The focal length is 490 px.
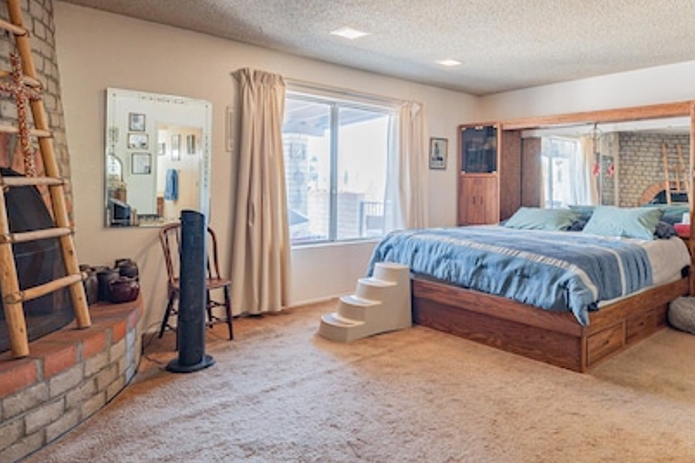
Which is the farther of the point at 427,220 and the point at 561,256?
the point at 427,220

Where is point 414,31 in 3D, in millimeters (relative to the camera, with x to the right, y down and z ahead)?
(553, -1642, 3807)

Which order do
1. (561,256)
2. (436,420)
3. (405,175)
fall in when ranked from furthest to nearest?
(405,175) → (561,256) → (436,420)

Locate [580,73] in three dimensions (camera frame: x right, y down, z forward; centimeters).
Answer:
(256, -174, 491)

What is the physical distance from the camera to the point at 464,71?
5.08 m

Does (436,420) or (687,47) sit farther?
(687,47)

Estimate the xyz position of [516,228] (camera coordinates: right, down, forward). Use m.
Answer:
(1.83, -0.04, 5.07)

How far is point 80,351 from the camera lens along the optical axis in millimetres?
2698

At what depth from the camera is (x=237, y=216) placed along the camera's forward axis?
4515 millimetres

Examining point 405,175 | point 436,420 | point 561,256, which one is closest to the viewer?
point 436,420

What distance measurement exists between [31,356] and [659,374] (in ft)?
11.5

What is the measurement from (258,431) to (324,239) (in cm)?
284

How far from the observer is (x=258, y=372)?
3328 mm

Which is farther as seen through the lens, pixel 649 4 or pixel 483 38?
pixel 483 38

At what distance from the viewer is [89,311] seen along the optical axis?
3159mm

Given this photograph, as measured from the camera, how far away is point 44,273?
302 centimetres

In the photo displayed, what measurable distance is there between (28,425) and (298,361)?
1488mm

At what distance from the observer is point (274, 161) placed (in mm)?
4575

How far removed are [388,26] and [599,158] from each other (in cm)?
290

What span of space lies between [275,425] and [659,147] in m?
4.37

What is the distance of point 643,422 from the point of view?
245 cm

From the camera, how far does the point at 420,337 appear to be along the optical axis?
3926 millimetres

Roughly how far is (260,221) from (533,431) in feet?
9.56
